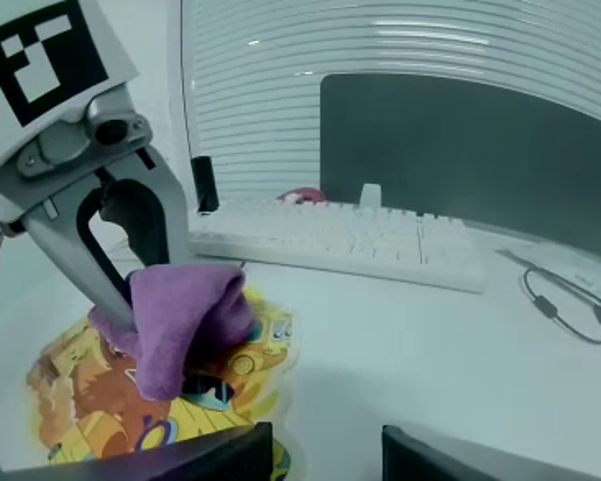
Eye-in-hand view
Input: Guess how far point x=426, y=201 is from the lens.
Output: Somewhere near 435mm.
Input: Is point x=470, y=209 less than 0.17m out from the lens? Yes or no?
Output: No.
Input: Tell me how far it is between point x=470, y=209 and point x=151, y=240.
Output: Somewhere around 478mm.
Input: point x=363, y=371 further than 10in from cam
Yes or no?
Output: No.
